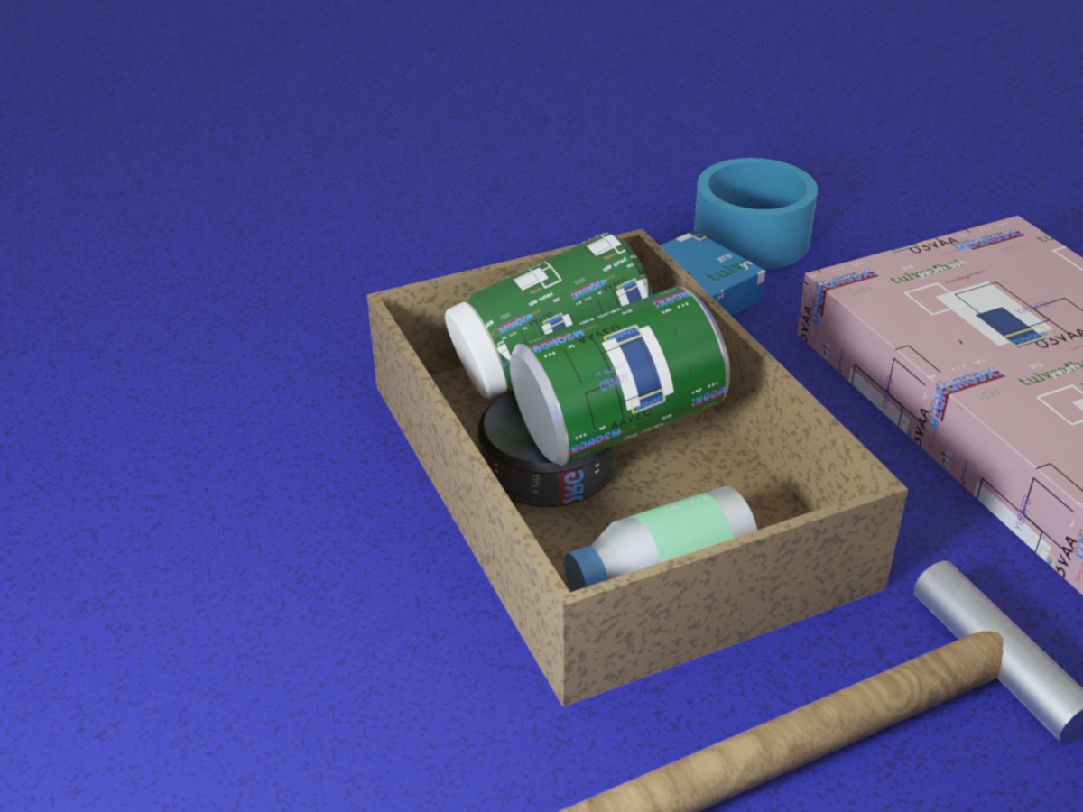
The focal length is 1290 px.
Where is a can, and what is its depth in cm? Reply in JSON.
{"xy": [620, 374], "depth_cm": 71.3}
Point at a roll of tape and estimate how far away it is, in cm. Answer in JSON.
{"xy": [757, 227], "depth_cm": 97.2}
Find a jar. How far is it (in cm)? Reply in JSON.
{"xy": [541, 305], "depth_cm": 79.4}
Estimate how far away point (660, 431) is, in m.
0.833
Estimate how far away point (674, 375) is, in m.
0.722
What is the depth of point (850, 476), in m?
0.717
